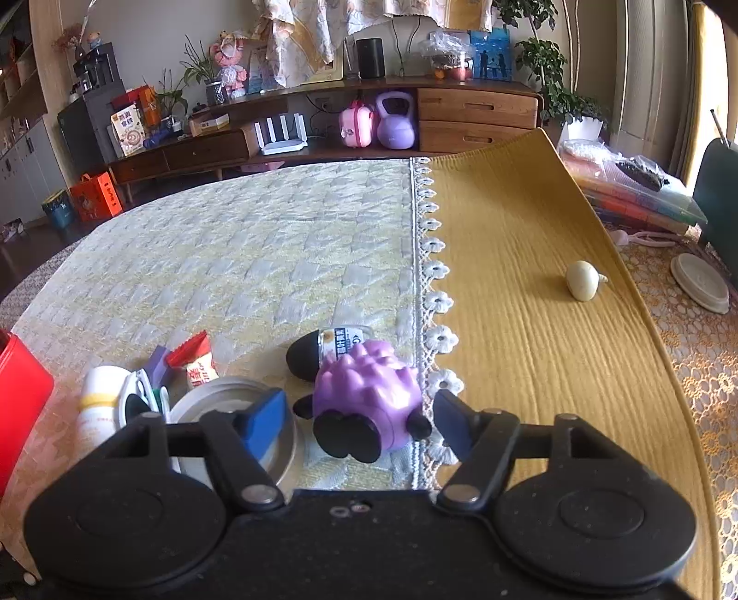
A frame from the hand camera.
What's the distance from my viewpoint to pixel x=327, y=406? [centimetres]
Pixel x=327, y=406 sits about 14.3 centimetres away.
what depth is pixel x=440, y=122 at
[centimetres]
Its depth is about 122.4 centimetres.
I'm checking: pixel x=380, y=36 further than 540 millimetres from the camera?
Yes
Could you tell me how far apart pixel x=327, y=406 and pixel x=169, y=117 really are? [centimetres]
Around 229.2 centimetres, point to point.
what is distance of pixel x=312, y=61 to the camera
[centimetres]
It's roughly 131.1 centimetres from the lens.
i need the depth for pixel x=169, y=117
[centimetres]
163.6 centimetres.
